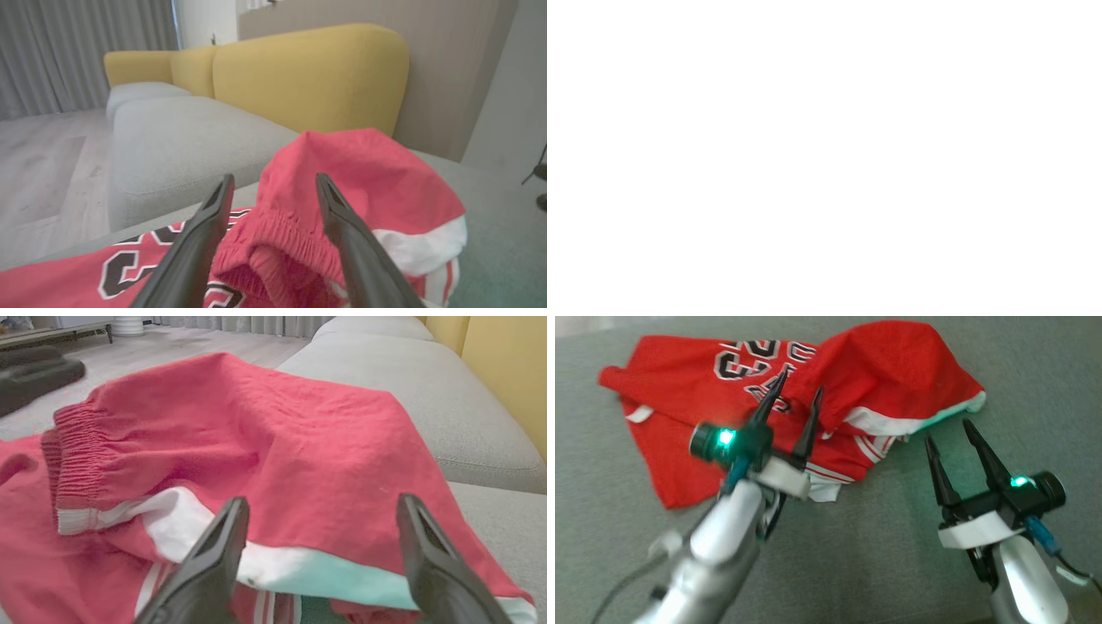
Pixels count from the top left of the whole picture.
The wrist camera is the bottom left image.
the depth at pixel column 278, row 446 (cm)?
Estimated at 17.1 cm.
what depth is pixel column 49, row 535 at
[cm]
Roughly 20.8 cm.
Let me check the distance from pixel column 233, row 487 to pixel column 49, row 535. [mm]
My estimate is 102 mm.
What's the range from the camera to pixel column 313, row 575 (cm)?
Estimated at 14.9 cm.
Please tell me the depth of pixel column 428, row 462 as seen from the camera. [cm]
Somewhere near 18.4 cm.
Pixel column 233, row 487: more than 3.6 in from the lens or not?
Yes.
